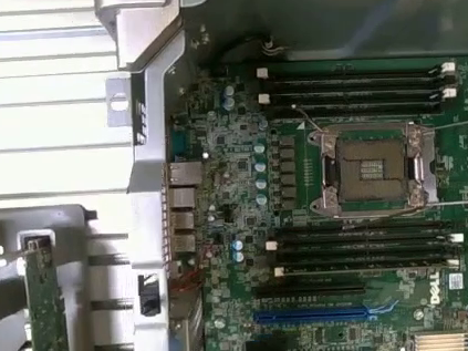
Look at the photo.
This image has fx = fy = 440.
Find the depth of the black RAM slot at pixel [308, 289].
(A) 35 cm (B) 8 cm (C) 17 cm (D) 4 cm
(A)
